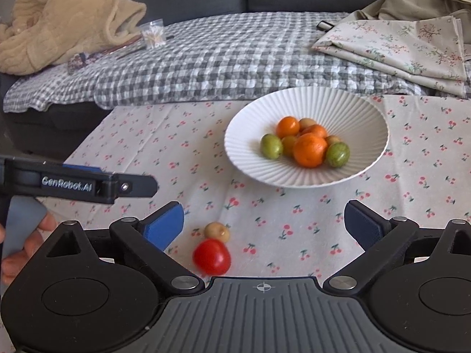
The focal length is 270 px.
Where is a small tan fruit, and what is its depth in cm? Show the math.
Position in the image: (216, 232)
Edge pixels: (204, 227), (229, 235)
Size in pixels = √((229 - 204)² + (235 - 227)²) = 26 px
Physical size ≈ 2.7 cm
Distance = focal length × physical size / size in pixels = 270 × 2.7 / 26 = 28.0 cm
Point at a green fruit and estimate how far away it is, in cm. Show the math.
Position in the image: (271, 146)
Edge pixels: (271, 133), (271, 159)
Size in pixels = 159 - 133 = 26 px
Physical size ≈ 3.3 cm
Distance = focal length × physical size / size in pixels = 270 × 3.3 / 26 = 34.3 cm
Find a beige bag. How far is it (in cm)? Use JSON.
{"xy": [430, 2], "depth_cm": 53.6}
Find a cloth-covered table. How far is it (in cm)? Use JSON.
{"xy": [445, 150], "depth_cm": 31.3}
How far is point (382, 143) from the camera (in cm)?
30.0
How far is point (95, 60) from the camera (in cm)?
84.5
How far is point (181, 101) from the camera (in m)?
0.531
